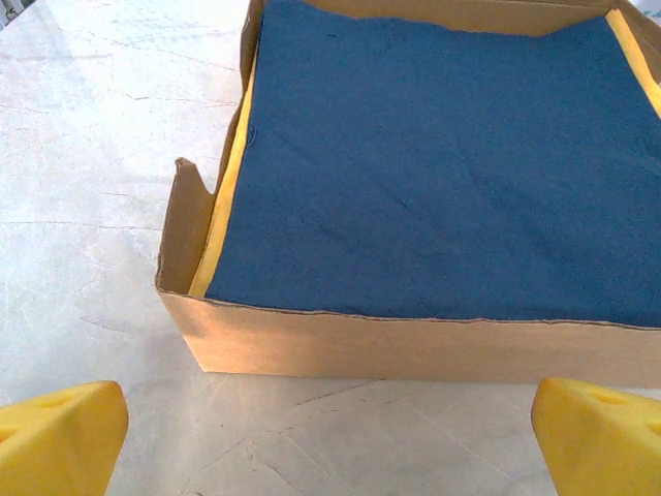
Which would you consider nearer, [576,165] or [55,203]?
[576,165]

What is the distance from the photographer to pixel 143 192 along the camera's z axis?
8.08 inches

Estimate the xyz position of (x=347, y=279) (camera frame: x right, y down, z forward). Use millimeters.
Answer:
(7, 10, 132)

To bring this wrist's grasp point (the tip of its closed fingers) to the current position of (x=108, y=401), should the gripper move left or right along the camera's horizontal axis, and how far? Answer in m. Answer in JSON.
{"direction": "left", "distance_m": 0.047}

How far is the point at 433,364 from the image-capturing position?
13.3 centimetres

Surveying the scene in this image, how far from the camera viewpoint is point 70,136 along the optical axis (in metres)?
0.232

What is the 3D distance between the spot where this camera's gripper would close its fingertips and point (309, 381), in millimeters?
58

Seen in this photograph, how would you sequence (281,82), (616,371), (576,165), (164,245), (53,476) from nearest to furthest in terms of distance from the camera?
1. (53,476)
2. (164,245)
3. (616,371)
4. (576,165)
5. (281,82)

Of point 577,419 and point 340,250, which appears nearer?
point 577,419

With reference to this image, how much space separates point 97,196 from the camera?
20.3 cm

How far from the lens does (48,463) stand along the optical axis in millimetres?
69

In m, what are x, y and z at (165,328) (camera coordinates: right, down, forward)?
(-0.063, 0.031, 0.160)

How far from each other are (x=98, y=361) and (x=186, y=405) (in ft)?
0.130

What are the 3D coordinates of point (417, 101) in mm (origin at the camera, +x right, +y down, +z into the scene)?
(45, -71, 196)

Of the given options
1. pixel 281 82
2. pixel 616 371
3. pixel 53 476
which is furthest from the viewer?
pixel 281 82

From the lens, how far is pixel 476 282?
134 mm

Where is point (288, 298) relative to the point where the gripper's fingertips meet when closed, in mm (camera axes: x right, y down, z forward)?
(-12, -20, 32)

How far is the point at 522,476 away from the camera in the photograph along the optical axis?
0.131m

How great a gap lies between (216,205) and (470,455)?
12.7 centimetres

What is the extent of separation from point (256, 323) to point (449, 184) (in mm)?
97

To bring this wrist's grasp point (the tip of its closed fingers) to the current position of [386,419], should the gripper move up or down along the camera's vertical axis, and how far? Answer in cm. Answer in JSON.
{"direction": "down", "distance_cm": 2.4}

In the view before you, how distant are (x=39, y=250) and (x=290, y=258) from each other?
12.6cm

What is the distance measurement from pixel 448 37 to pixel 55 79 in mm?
255

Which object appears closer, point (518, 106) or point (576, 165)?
point (576, 165)

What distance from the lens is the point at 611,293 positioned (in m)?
0.130

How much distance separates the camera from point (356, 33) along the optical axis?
22.6 centimetres

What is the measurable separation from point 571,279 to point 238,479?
12.8 cm
